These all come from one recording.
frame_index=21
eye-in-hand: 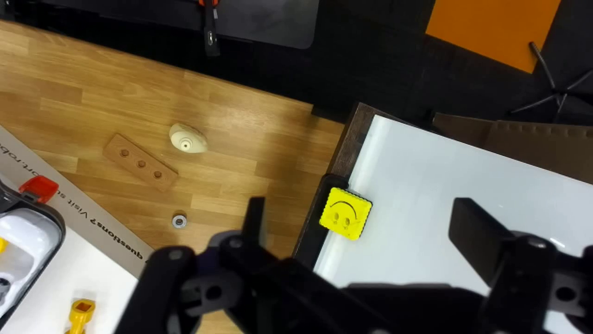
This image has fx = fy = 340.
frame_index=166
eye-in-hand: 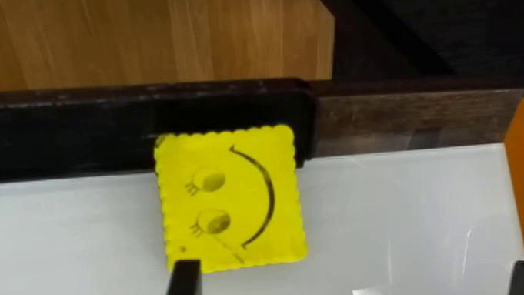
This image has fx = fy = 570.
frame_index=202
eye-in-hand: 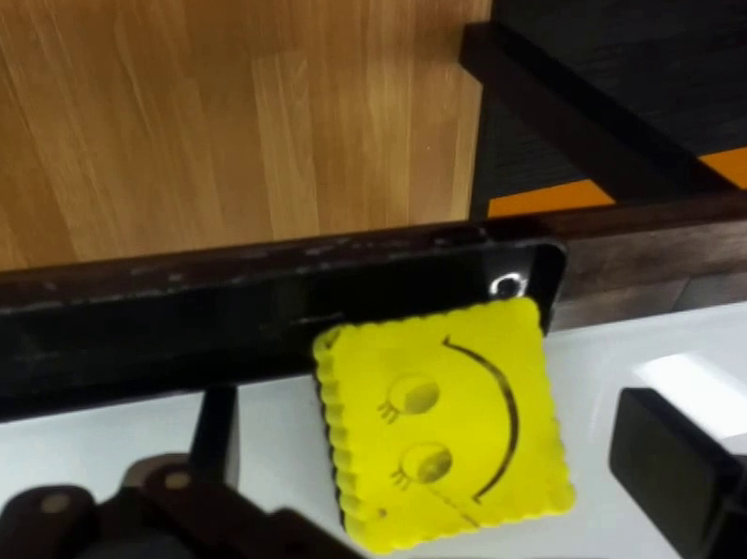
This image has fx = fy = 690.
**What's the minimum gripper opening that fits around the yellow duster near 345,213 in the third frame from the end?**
Just about 0.053 m.

